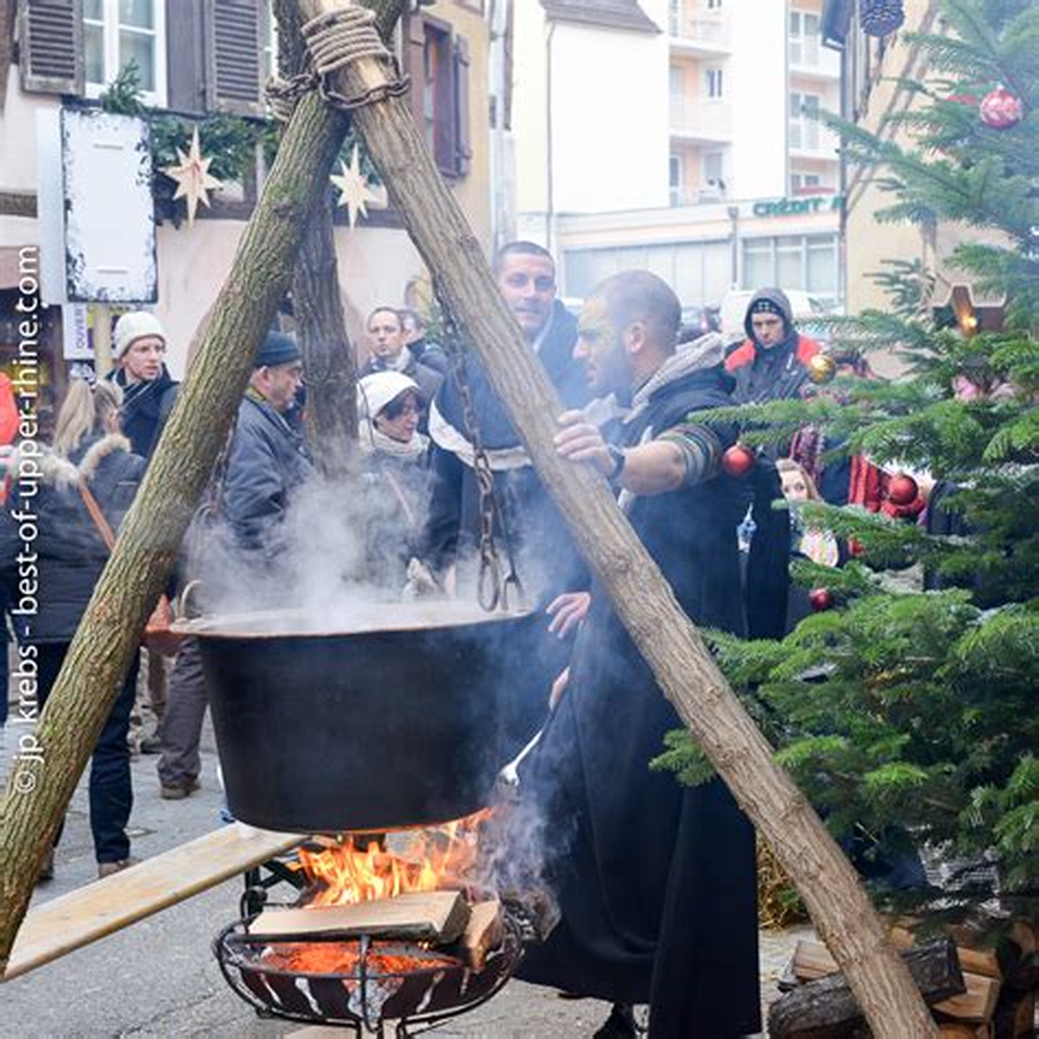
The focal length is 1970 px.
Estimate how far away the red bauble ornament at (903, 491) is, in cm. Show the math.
Opposite edges: (886, 489), (919, 489)
True span ~ 7.9 cm
Span in the image = 919 - 886 = 33 px
Distance from the camera = focal length * true span / span in the image = 1970 * 7.9 / 33 = 471.6 cm
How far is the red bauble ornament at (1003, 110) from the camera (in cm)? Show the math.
Opposite edges: (1000, 84), (1000, 129)
True span ~ 8.2 cm
Span in the image = 129 - 84 = 45 px
Distance from the camera = focal length * true span / span in the image = 1970 * 8.2 / 45 = 359.0 cm
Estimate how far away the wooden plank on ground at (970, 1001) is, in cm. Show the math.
Opposite edges: (934, 1005), (990, 1017)
True span ~ 13.2 cm
Span in the image = sqrt((990 - 934)**2 + (1017 - 1005)**2) = 57 px
Distance from the camera = focal length * true span / span in the image = 1970 * 13.2 / 57 = 456.2 cm
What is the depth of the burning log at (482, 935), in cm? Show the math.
Opposite edges: (486, 899), (477, 971)
True span ~ 15.7 cm
Span in the image = sqrt((486 - 477)**2 + (971 - 899)**2) = 73 px
Distance from the camera = focal length * true span / span in the image = 1970 * 15.7 / 73 = 423.7 cm
